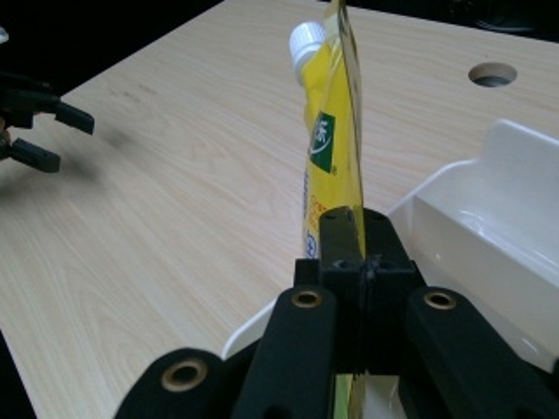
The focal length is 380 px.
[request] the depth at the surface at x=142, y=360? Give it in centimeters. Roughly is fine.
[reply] 30
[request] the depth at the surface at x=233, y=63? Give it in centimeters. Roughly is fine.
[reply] 56
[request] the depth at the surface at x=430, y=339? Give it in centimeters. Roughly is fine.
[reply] 6
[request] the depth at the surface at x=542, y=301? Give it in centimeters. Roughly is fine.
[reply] 20
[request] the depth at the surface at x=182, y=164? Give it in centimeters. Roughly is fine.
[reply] 44
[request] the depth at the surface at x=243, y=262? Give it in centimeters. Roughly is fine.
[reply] 33
